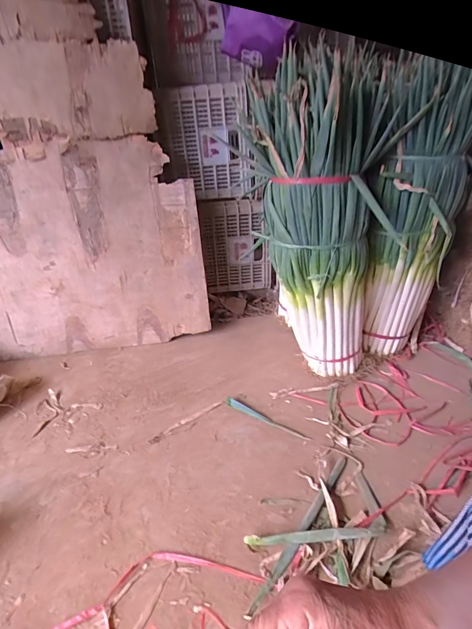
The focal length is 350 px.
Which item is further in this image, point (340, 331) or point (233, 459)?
point (340, 331)

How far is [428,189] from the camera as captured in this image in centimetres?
96.2

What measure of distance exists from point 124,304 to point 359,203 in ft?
3.01

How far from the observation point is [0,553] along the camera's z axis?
767mm

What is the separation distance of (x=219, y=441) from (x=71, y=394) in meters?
0.57

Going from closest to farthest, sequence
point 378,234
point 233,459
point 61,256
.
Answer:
point 233,459 → point 378,234 → point 61,256

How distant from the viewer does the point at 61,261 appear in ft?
4.29

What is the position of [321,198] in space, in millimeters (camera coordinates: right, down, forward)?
(226, -305, 931)

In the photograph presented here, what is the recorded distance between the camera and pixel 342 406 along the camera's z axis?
1.06m

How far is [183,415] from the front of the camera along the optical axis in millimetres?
1097

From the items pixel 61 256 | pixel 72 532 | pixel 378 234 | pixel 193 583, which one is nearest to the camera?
pixel 193 583

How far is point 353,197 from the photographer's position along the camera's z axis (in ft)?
3.14

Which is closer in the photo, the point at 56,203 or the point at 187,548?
the point at 187,548

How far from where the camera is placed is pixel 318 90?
880 millimetres

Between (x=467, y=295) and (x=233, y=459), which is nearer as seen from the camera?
(x=233, y=459)

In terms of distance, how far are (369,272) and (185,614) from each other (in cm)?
93.2

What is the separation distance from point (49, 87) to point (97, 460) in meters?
1.14

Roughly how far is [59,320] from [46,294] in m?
0.11

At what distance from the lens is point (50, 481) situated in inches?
36.16

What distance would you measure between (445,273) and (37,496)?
57.26 inches

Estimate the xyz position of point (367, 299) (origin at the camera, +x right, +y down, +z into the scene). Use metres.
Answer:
(0.414, -0.047, 1.109)

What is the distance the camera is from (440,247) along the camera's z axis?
3.371 ft

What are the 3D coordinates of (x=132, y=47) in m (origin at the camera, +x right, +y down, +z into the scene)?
(-0.330, -0.854, 1.128)
